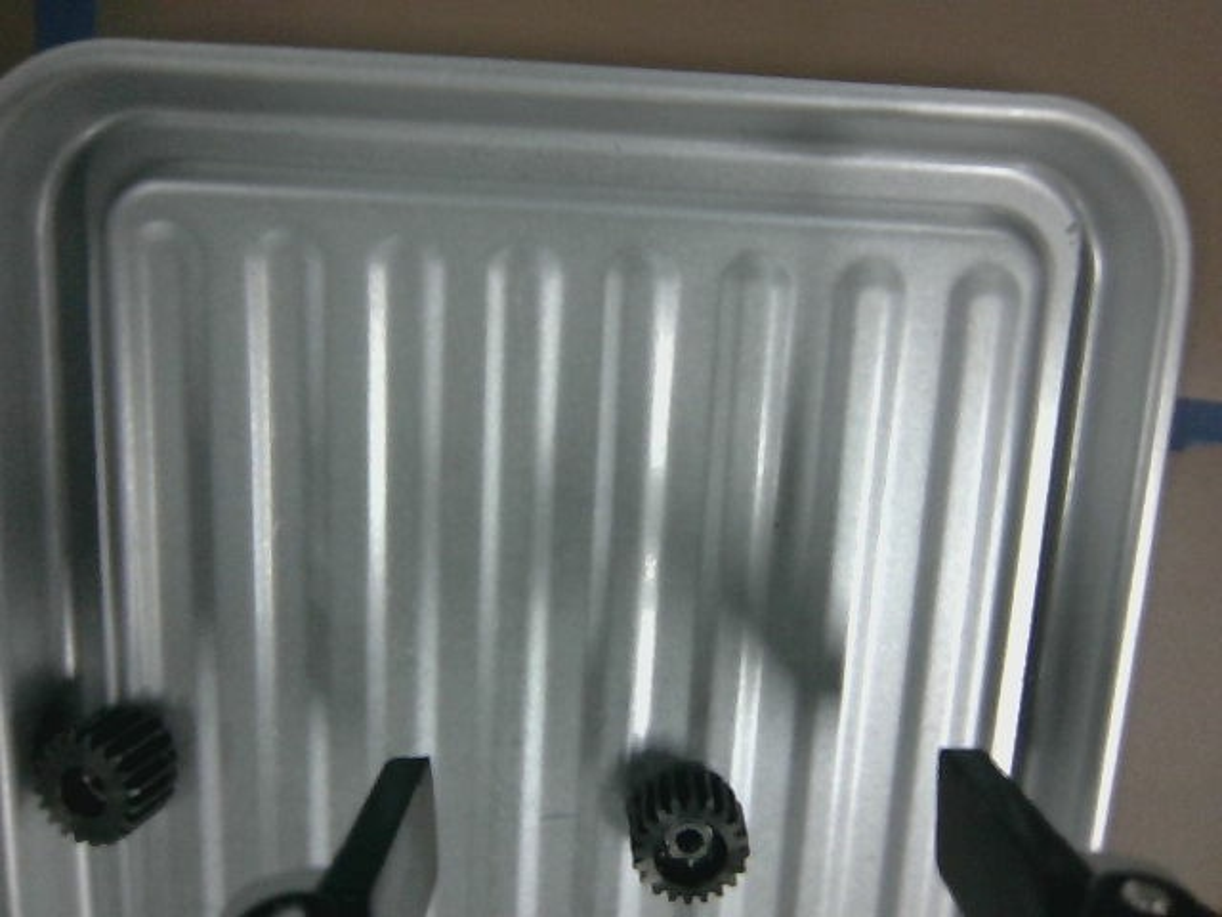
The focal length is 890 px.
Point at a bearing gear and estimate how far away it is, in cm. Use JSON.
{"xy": [684, 816], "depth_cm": 15.8}
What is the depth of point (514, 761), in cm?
16.7
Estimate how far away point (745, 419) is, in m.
0.158
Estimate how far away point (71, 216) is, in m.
0.148
